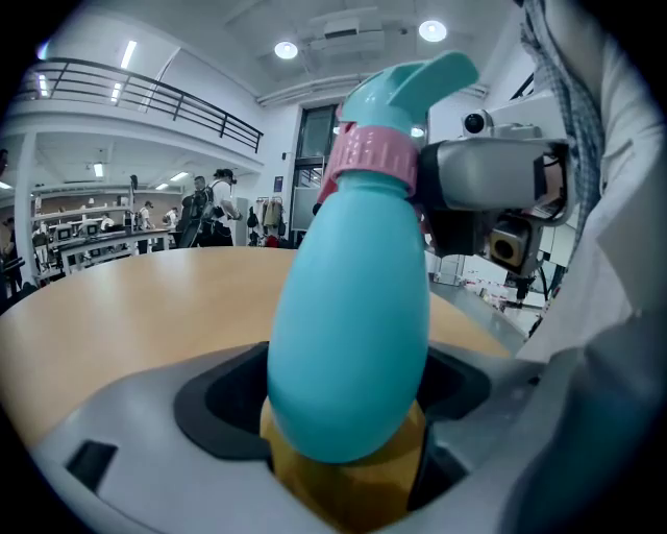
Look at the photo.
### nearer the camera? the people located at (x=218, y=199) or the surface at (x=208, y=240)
The people located at (x=218, y=199)

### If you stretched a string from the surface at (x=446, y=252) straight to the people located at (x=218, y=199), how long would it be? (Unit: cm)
164.1 cm

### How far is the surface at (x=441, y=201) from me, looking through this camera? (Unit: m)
0.066 m

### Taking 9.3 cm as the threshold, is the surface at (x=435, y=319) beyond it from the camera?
Yes

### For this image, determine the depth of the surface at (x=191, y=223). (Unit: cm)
120.1 cm

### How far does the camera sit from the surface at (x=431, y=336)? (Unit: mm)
188 mm

